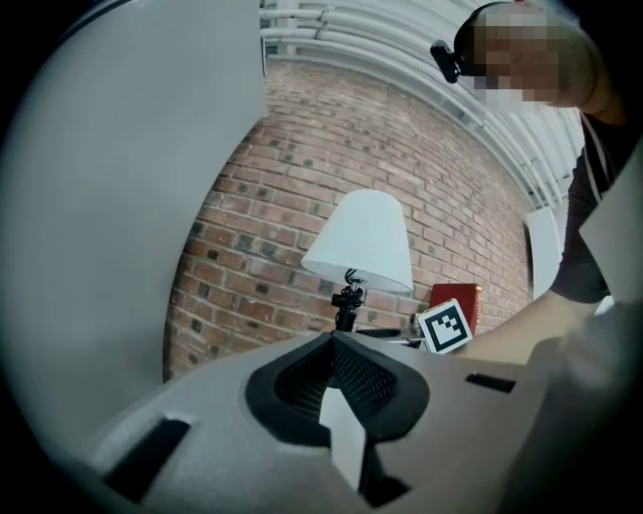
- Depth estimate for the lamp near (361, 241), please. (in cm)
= 21.9
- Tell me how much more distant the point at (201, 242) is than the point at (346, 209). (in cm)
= 14.3
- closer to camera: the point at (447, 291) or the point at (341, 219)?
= point at (341, 219)
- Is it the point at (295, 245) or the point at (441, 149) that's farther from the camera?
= point at (441, 149)
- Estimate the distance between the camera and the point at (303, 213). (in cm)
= 46.8
